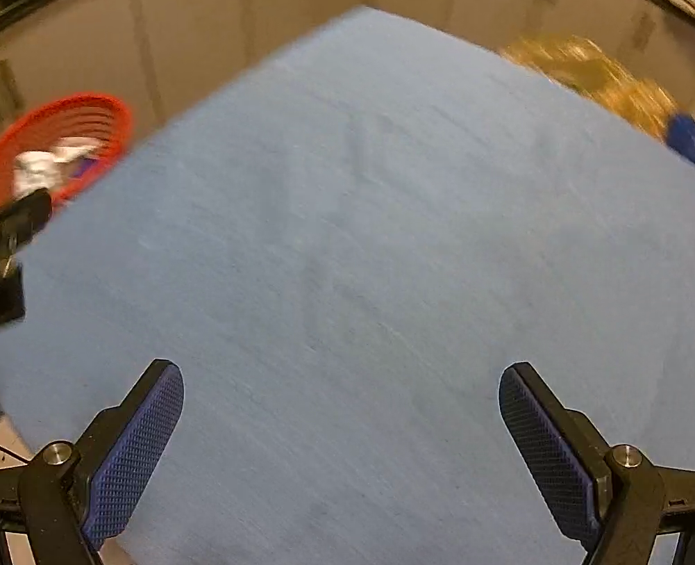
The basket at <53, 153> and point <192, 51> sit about seven hundred ninety millimetres from each other.
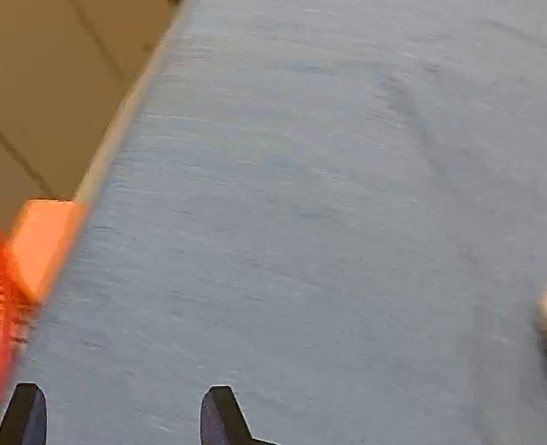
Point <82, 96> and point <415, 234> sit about one thousand ninety-five millimetres from each other.
